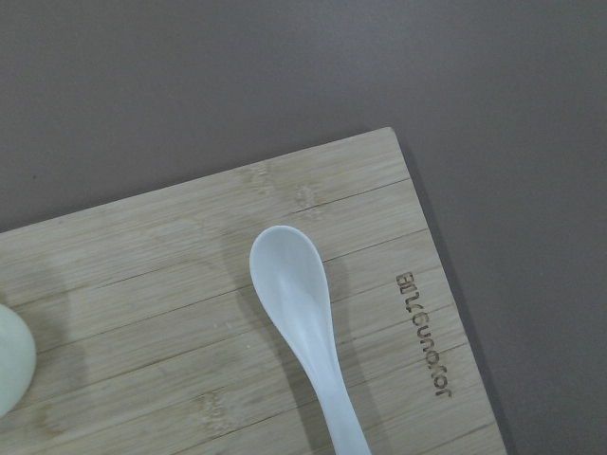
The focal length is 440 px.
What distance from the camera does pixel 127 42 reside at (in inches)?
10.23

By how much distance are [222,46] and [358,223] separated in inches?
5.33

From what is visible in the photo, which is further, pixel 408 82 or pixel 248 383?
pixel 408 82

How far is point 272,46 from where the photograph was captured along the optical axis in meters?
0.273

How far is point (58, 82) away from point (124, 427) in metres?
0.192

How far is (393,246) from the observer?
0.824 feet

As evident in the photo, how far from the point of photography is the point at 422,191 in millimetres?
272

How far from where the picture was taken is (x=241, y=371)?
230mm

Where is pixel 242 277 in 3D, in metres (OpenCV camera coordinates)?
(-0.033, 0.025, 0.237)

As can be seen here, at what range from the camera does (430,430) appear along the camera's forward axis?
239 mm

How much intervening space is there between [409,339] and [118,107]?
0.211m

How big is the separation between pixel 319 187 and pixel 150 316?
0.374 ft

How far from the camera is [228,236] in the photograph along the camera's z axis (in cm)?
23.9

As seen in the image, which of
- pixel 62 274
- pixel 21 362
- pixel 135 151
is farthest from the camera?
pixel 135 151

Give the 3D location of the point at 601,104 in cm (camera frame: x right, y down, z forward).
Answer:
(20.4, -8.6, 30.0)

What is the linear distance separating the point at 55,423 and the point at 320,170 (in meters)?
0.187

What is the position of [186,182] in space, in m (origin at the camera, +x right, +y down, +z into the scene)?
(-0.064, -0.026, 0.241)

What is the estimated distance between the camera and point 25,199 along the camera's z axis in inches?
9.37

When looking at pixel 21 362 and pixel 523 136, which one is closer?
pixel 21 362

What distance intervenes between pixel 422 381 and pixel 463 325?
0.045 meters

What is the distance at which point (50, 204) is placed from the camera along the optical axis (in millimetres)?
240

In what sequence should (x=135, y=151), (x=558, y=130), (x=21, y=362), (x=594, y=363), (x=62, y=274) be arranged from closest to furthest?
(x=21, y=362) → (x=62, y=274) → (x=135, y=151) → (x=594, y=363) → (x=558, y=130)

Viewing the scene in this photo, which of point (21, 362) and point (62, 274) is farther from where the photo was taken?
point (62, 274)
